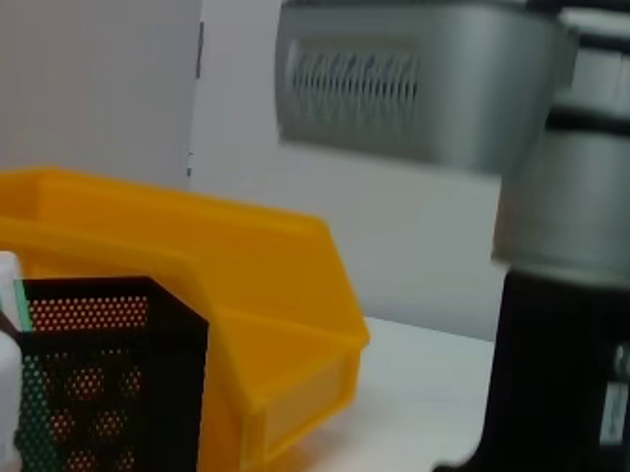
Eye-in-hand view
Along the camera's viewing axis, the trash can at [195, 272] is 49.3 centimeters out.
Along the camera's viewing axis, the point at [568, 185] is 29.9 centimeters out.
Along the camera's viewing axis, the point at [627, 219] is 29.7 centimeters out.
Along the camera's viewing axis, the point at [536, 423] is 31.1 centimeters out.
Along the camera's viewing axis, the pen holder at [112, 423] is 42.9 centimeters out.
